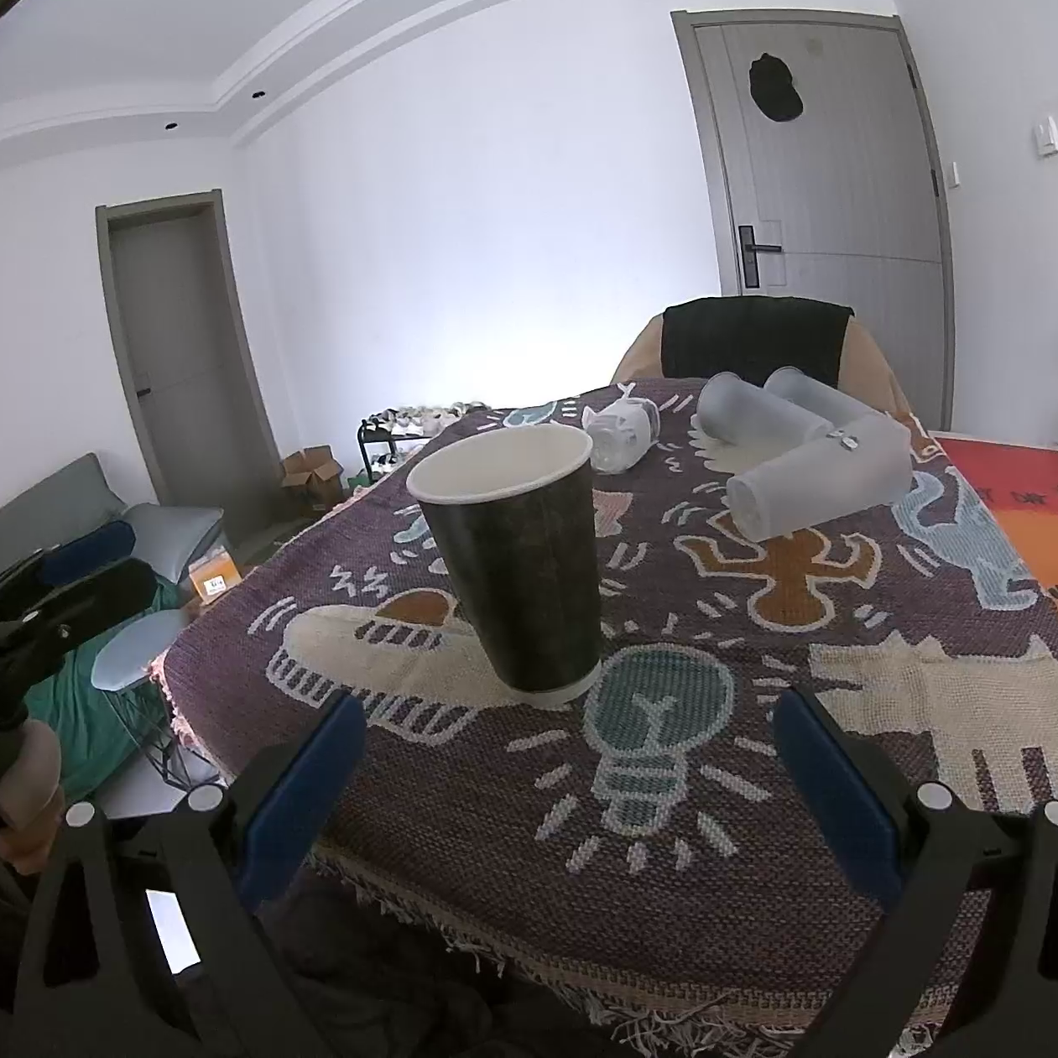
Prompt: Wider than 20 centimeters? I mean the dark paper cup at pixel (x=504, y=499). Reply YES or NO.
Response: NO

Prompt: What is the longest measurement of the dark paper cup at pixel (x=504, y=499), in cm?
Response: 13.8

